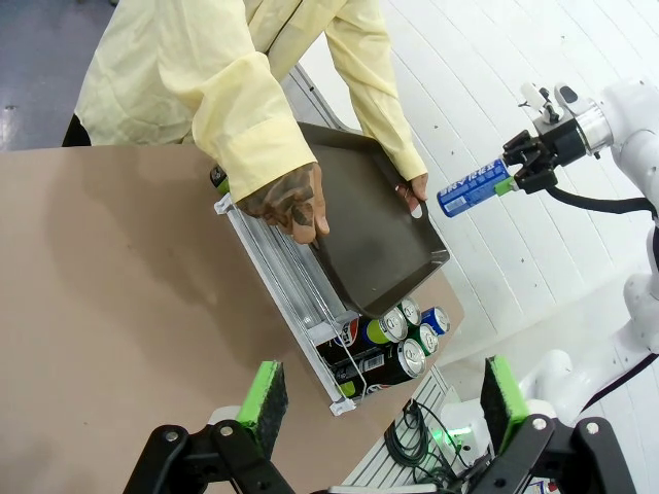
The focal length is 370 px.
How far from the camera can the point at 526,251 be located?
1.749 metres

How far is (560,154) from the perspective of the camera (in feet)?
1.621

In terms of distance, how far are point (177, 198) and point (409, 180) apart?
17.37 inches

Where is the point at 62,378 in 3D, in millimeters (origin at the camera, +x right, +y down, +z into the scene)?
(-271, 129, 296)

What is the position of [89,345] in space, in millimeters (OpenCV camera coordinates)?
(-258, 101, 335)

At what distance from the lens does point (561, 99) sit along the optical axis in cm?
47.6

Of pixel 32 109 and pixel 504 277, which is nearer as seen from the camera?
pixel 32 109

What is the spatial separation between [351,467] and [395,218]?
43.8cm

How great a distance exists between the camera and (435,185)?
198.6cm

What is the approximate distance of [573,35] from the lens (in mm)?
1397

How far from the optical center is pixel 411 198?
0.731 meters

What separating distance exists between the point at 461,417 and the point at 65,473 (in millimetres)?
948

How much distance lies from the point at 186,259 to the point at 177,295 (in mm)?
59

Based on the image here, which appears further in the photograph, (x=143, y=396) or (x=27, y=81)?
(x=27, y=81)

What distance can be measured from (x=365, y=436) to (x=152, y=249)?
43.3cm

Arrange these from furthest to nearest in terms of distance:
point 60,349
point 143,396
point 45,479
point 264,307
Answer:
point 264,307 > point 143,396 > point 60,349 > point 45,479

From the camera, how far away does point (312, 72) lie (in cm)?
124.5

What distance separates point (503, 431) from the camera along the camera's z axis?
0.317ft

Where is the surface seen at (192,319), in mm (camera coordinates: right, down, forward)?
(-174, 86, 448)

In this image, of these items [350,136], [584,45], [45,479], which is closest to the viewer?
[45,479]

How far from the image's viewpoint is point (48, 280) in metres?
0.329

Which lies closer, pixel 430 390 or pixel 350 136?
pixel 350 136

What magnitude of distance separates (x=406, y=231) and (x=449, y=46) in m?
1.597
